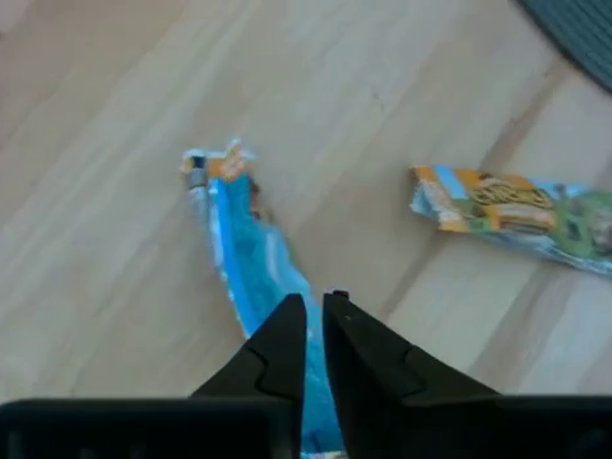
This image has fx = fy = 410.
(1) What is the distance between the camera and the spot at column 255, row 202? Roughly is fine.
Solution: The spot at column 255, row 202 appears at a camera distance of 17cm.
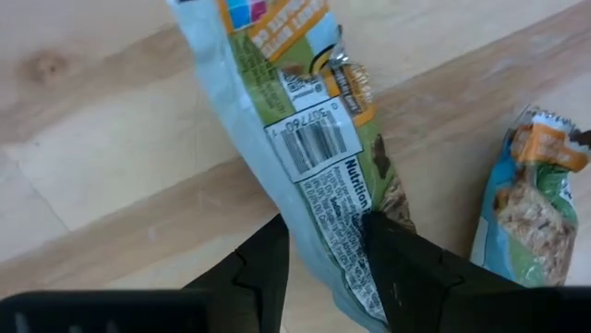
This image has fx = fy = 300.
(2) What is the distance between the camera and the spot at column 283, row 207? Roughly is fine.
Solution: The spot at column 283, row 207 appears at a camera distance of 9cm.
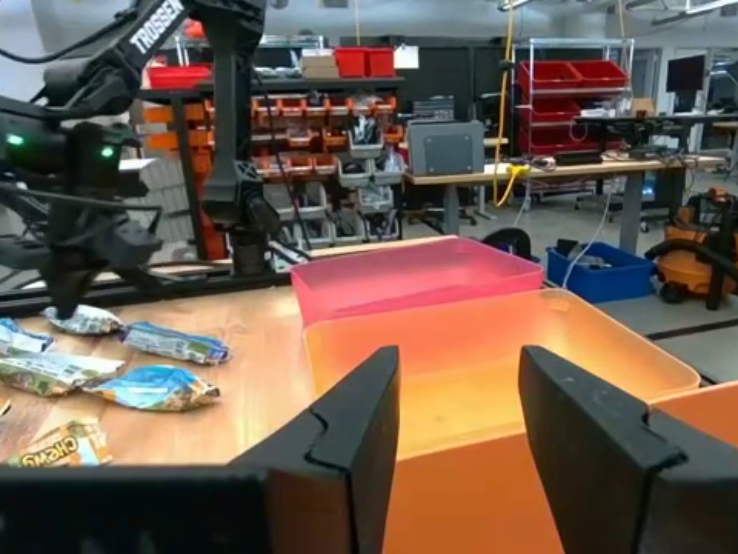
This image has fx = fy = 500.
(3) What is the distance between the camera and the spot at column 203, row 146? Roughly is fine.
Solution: The spot at column 203, row 146 appears at a camera distance of 246cm.
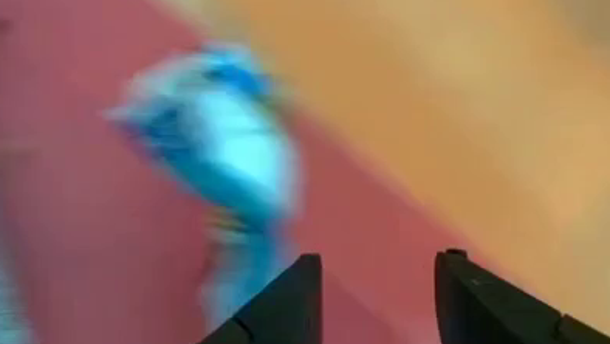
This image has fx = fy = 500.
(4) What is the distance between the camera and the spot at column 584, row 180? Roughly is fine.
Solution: The spot at column 584, row 180 appears at a camera distance of 25cm.
